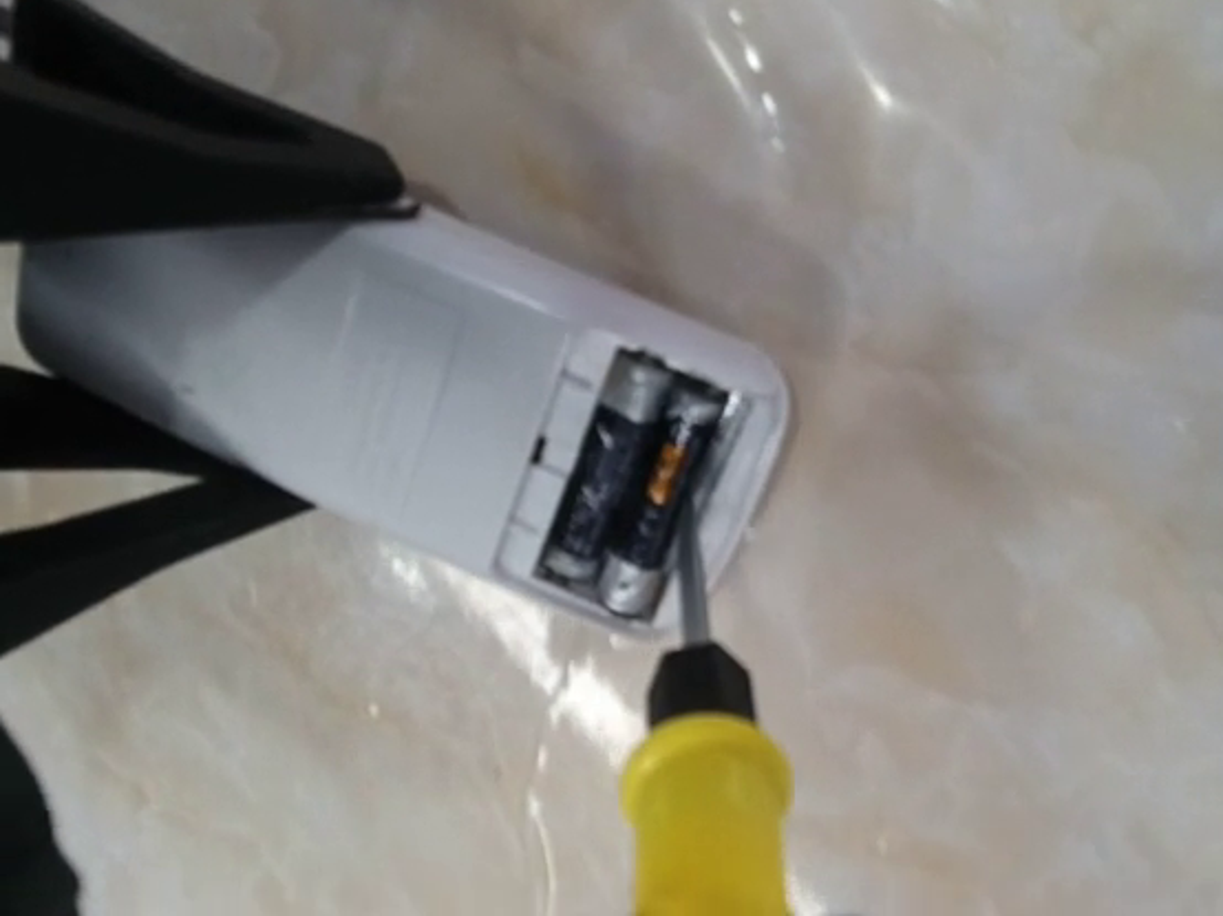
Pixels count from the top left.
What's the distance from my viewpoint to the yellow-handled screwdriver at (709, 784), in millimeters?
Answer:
109 mm
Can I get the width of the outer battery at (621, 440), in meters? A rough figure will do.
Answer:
0.01 m
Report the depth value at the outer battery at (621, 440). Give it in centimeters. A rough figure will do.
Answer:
17 cm
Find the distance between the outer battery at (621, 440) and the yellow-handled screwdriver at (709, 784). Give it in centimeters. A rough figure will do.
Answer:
7 cm
